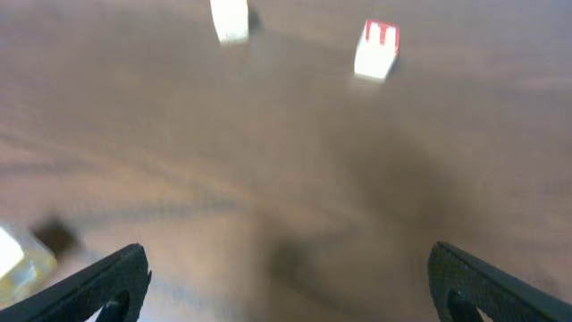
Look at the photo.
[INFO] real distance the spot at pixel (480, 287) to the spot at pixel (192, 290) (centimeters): 15.2
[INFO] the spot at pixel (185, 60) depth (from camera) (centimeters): 26.2
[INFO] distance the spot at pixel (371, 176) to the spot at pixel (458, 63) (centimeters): 16.9
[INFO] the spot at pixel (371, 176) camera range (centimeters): 21.8
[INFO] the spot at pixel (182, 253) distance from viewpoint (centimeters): 18.2
